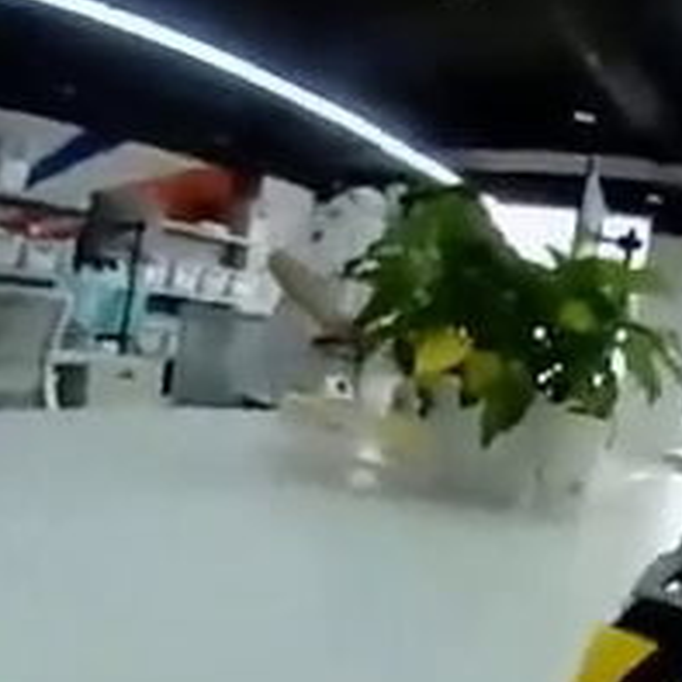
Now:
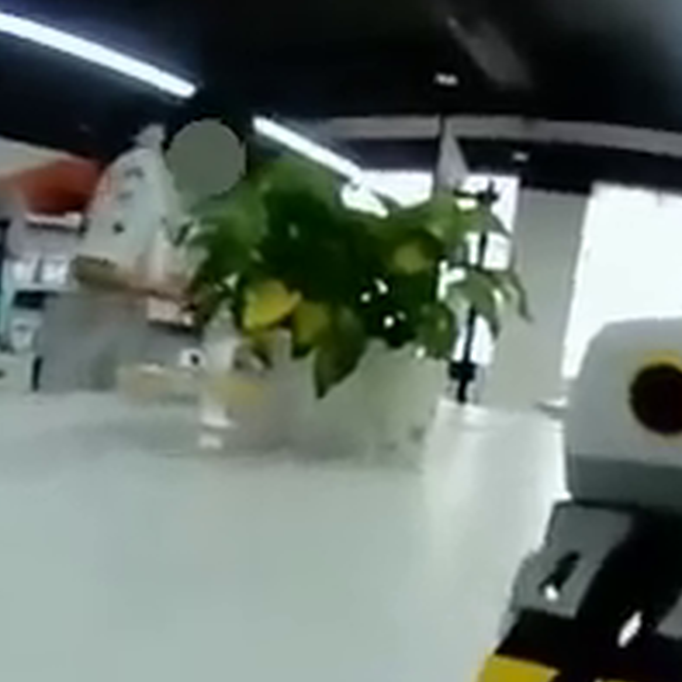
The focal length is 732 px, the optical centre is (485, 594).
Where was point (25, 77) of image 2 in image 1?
[163, 84]
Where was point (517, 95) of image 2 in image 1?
[653, 137]
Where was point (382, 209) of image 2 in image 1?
[551, 261]
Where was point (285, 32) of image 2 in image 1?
[425, 60]
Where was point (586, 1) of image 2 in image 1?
out of view
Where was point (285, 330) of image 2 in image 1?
[454, 377]
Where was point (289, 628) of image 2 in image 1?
out of view
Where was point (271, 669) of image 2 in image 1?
out of view
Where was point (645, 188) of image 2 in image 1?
out of view
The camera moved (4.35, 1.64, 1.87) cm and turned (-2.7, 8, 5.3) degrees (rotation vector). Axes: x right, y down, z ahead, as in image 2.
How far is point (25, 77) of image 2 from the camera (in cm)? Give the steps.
In image 1: (163, 84)
Lens distortion: too large to triangulate
Depth by eye ≈ 351.2 cm
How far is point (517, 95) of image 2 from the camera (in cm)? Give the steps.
In image 1: (653, 137)
Lens distortion: too large to triangulate
Depth by eye ≈ 412.2 cm
